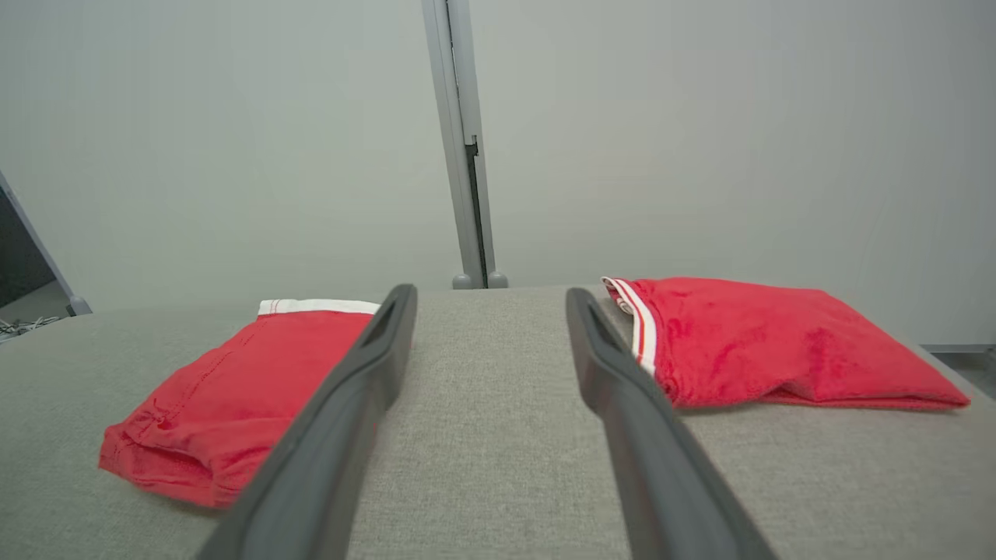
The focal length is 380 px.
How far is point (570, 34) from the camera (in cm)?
55.9
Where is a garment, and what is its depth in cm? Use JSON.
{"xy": [188, 448], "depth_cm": 20.9}
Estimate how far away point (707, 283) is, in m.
0.359
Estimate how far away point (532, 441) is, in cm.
24.5
